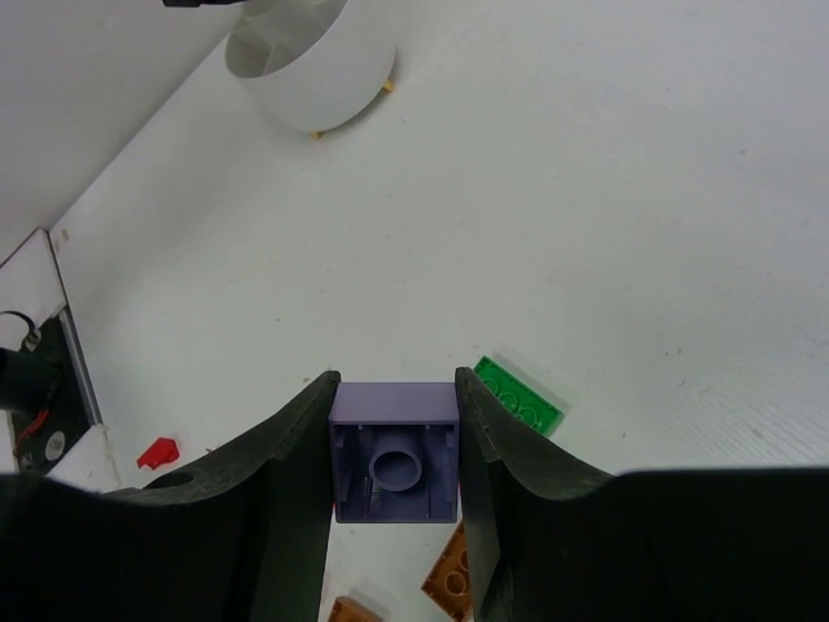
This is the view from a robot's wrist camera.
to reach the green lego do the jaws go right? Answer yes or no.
Yes
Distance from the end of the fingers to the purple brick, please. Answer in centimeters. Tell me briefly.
Estimated at 2.4 centimeters.
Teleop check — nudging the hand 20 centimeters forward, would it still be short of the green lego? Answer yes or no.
No
